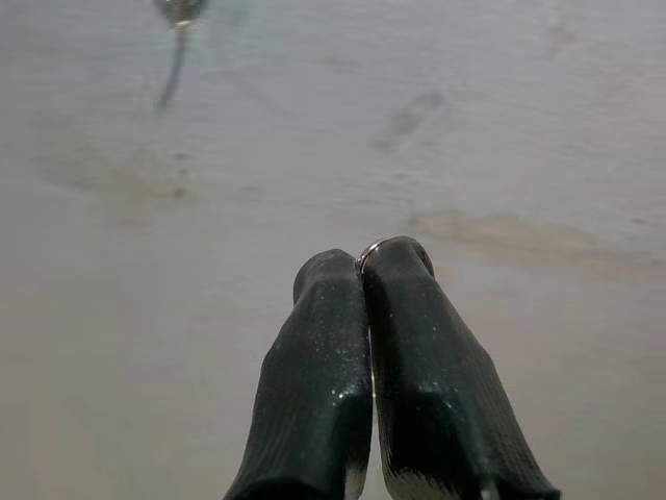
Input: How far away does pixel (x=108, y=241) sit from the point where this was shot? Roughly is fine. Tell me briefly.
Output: Somewhere near 34 centimeters.
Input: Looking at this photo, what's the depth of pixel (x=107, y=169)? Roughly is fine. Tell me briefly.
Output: Around 31 centimeters.
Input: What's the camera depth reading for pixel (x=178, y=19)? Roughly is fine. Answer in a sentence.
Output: The camera is 25 centimeters from pixel (x=178, y=19).
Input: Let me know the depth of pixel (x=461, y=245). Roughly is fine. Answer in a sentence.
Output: It's about 28 centimeters away.
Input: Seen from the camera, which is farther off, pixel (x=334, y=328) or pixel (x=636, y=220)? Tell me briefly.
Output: Looks like pixel (x=636, y=220).
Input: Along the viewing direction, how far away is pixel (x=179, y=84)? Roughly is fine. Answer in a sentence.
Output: I'd say 27 centimeters.
